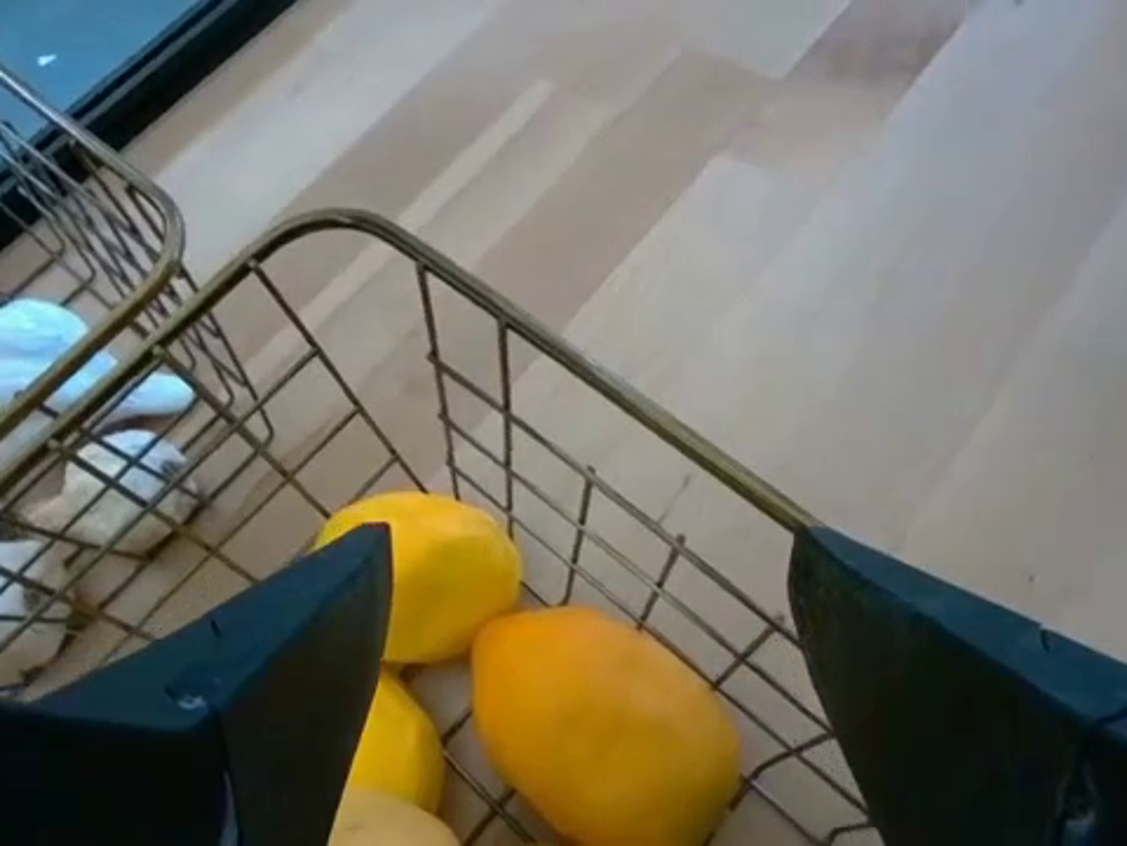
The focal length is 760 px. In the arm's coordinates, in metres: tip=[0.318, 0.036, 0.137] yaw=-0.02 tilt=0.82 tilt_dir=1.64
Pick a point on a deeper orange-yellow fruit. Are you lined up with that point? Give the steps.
Deeper orange-yellow fruit: pixel (599, 720)
Going straight down, the gripper lands at: (575, 674)
Error right in the picture ≈ 0.006 m
Error up in the picture ≈ -0.011 m
Picture right, in the arm's axes = (cos(yaw), sin(yaw)) = (cos(-0.02), sin(-0.02)) = (1.000, -0.020)
Picture up, in the arm's axes = (-sin(yaw), cos(yaw)) = (0.020, 1.000)
Move = error right * picture right + error up * picture up = 0.006 * (1.000, -0.020) + (-0.011) * (0.020, 1.000) = (0.006, -0.011) m
New position = tip + move = (0.318, 0.036) + (0.006, -0.011) = (0.324, 0.025) m
Length of the move = sqrt(0.006^2 + (-0.011)^2) = 0.013 m
Lined up (within 0.02 m)? 0.013 < 0.02, so yes
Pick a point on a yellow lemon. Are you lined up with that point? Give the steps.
Yellow lemon: pixel (426, 565)
Going straight down, the gripper lands at: (575, 674)
Error right in the picture ≈ -0.040 m
Error up in the picture ≈ 0.030 m
Picture right, in the arm's axes = (cos(yaw), sin(yaw)) = (cos(-0.02), sin(-0.02)) = (1.000, -0.020)
Picture up, in the arm's axes = (-sin(yaw), cos(yaw)) = (0.020, 1.000)
Move = error right * picture right + error up * picture up = -0.040 * (1.000, -0.020) + 0.030 * (0.020, 1.000) = (-0.039, 0.031) m
New position = tip + move = (0.318, 0.036) + (-0.039, 0.031) = (0.279, 0.067) m
Length of the move = sqrt((-0.039)^2 + 0.031^2) = 0.050 m
Lined up (within 0.02 m)? 0.050 >= 0.02, so no
